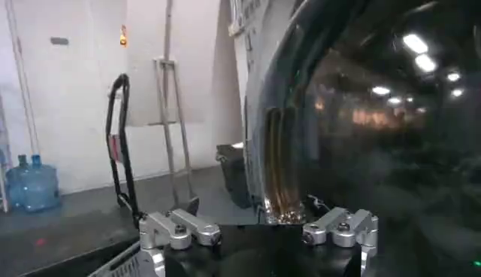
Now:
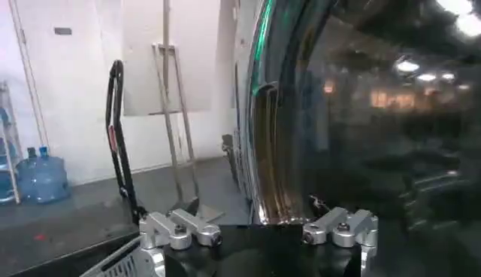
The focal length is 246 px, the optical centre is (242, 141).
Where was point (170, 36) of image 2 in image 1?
[170, 52]
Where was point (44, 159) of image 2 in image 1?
[36, 167]
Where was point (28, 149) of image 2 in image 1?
[19, 156]
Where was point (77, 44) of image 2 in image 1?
[73, 55]
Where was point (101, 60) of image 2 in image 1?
[98, 70]
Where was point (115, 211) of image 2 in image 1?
[114, 217]
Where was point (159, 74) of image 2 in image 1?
[159, 87]
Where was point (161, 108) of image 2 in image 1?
[161, 118]
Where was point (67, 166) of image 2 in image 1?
[59, 175]
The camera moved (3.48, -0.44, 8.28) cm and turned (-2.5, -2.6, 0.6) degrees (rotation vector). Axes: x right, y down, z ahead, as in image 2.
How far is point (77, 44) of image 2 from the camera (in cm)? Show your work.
Match in image 1: (73, 55)
Lens distortion: small
With the camera's turn undone = (73, 55) rotated by (2.5, 2.6, -0.6) degrees = (86, 47)
Shift in x = 86 - 77 = 9 px, too small to triangulate
Estimated depth ≈ 251.1 cm
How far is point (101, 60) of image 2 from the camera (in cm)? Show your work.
Match in image 1: (98, 70)
Lens distortion: small
With the camera's turn undone = (98, 70) rotated by (2.5, 2.6, -0.6) degrees = (110, 62)
Shift in x = 110 - 101 = 9 px, too small to triangulate
Estimated depth ≈ 262.3 cm
